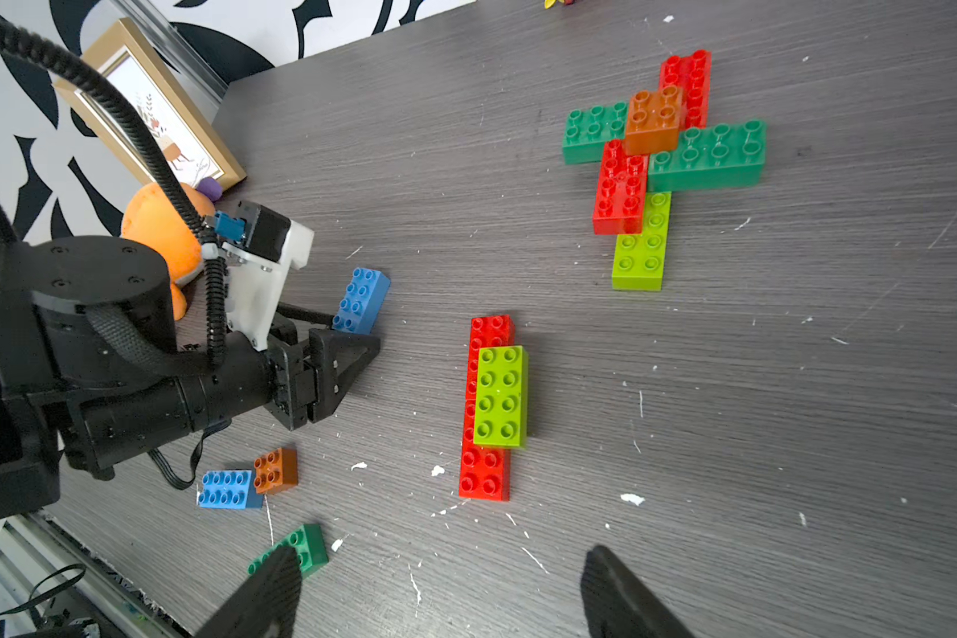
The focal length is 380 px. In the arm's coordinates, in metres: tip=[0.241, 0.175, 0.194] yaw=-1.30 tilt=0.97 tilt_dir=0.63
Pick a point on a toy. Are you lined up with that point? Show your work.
Toy: pixel (275, 468)
Spot straight below the gripper: (579, 541)
Gap right in the image: about -0.258 m
Gap up in the image: about 0.051 m
Image right, in the arm's axes = (cos(yaw), sin(yaw)) = (cos(-1.30), sin(-1.30)) = (0.267, -0.964)
Image up, in the arm's axes = (-sin(yaw), cos(yaw)) = (0.964, 0.267)
Move = gap right * image right + gap up * image up = -0.258 * (0.267, -0.964) + 0.051 * (0.964, 0.267) = (-0.020, 0.262) m
Target = tip + move = (0.241, 0.175) + (-0.020, 0.262) = (0.221, 0.437) m
Length of the move = sqrt((-0.020)^2 + 0.262^2) = 0.263 m
Lined up (within 0.02 m)? 0.263 >= 0.02, so no
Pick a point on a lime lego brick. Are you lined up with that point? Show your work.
Lime lego brick: pixel (639, 250)
Spot straight below the gripper: (579, 541)
Gap right in the image: about 0.066 m
Gap up in the image: about 0.176 m
Image right, in the arm's axes = (cos(yaw), sin(yaw)) = (cos(-1.30), sin(-1.30)) = (0.267, -0.964)
Image up, in the arm's axes = (-sin(yaw), cos(yaw)) = (0.964, 0.267)
Move = gap right * image right + gap up * image up = 0.066 * (0.267, -0.964) + 0.176 * (0.964, 0.267) = (0.187, -0.017) m
Target = tip + move = (0.241, 0.175) + (0.187, -0.017) = (0.428, 0.158) m
Length of the move = sqrt(0.187^2 + (-0.017)^2) = 0.188 m
Lined up (within 0.02 m)? 0.188 >= 0.02, so no
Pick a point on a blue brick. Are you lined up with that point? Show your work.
Blue brick: pixel (359, 307)
Spot straight below the gripper: (579, 541)
Gap right in the image: about -0.176 m
Gap up in the image: about 0.186 m
Image right, in the arm's axes = (cos(yaw), sin(yaw)) = (cos(-1.30), sin(-1.30)) = (0.267, -0.964)
Image up, in the arm's axes = (-sin(yaw), cos(yaw)) = (0.964, 0.267)
Move = gap right * image right + gap up * image up = -0.176 * (0.267, -0.964) + 0.186 * (0.964, 0.267) = (0.132, 0.219) m
Target = tip + move = (0.241, 0.175) + (0.132, 0.219) = (0.373, 0.394) m
Length of the move = sqrt(0.132^2 + 0.219^2) = 0.256 m
Lined up (within 0.02 m)? 0.256 >= 0.02, so no
